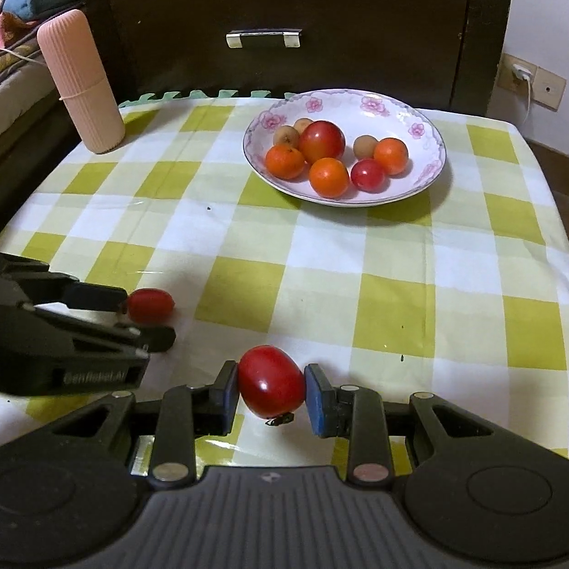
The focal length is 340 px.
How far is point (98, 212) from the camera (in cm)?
31.2
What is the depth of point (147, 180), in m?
0.328
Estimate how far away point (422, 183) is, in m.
0.240
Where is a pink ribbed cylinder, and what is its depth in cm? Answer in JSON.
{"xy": [67, 45], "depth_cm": 23.5}
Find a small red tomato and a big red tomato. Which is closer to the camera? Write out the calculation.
Small red tomato: pixel (271, 379), depth ≈ 13.2 cm
Big red tomato: pixel (321, 140), depth ≈ 26.7 cm
Depths: 13.2 < 26.7
Closer: small red tomato
